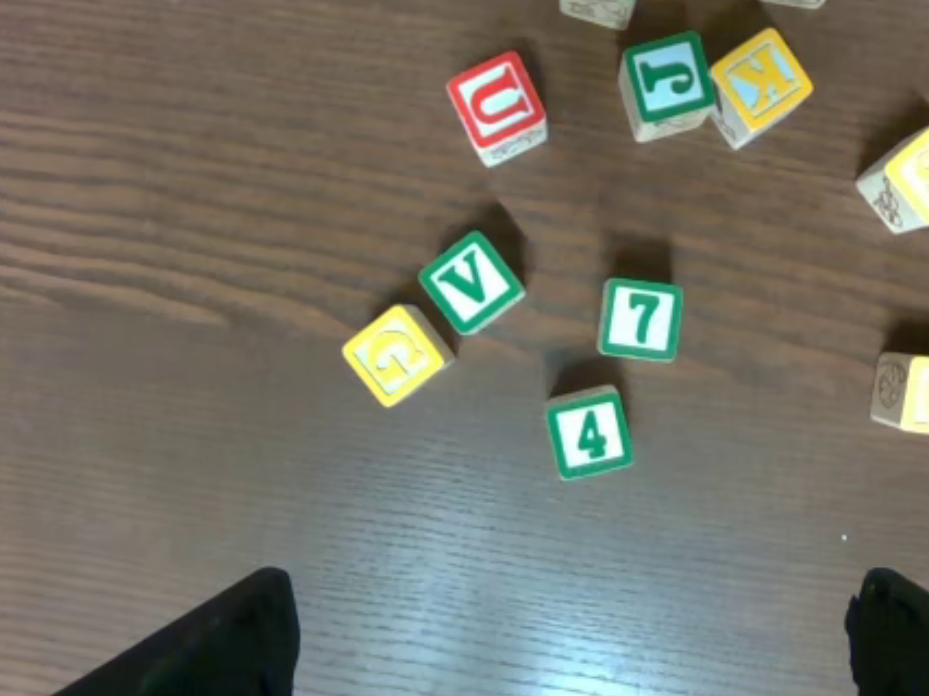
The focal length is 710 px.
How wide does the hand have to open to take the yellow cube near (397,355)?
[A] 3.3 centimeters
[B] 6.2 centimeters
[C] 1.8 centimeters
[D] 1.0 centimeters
A

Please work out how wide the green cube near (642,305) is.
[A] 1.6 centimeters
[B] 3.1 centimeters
B

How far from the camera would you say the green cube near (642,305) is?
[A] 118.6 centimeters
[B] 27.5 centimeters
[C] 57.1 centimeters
B

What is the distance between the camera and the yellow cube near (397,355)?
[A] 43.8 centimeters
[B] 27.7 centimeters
B

